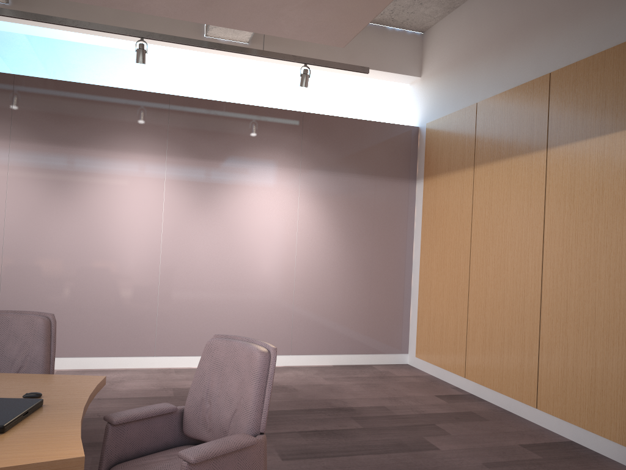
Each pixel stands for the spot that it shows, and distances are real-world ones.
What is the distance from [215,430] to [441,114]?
5.02 metres

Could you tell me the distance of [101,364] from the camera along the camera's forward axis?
5.82 m

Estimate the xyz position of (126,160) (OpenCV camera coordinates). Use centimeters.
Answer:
(-204, -82, 591)

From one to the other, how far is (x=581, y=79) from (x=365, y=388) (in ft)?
11.4

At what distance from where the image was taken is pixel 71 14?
18.9 feet

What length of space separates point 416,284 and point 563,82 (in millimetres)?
3068

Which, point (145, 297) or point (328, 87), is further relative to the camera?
point (328, 87)

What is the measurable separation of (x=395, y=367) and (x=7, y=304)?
14.4ft

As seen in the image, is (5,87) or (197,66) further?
(197,66)

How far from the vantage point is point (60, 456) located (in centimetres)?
160

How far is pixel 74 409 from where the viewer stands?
80.7 inches

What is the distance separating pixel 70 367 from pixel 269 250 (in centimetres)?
247

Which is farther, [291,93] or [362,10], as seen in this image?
[291,93]

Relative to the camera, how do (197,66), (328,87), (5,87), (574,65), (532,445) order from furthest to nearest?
(328,87)
(197,66)
(5,87)
(574,65)
(532,445)

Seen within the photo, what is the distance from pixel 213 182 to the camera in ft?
20.3

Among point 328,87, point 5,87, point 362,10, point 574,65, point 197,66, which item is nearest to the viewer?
point 362,10

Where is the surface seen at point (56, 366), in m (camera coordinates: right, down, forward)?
(-2.69, 1.38, 5.69)

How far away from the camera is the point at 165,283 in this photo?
6023 millimetres

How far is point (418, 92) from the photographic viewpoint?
278 inches

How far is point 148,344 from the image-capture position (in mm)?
5962

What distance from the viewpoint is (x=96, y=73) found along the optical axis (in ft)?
20.1

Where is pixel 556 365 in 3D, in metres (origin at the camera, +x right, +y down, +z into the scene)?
(2.00, 1.08, 4.47)

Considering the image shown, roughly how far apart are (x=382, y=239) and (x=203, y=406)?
454cm
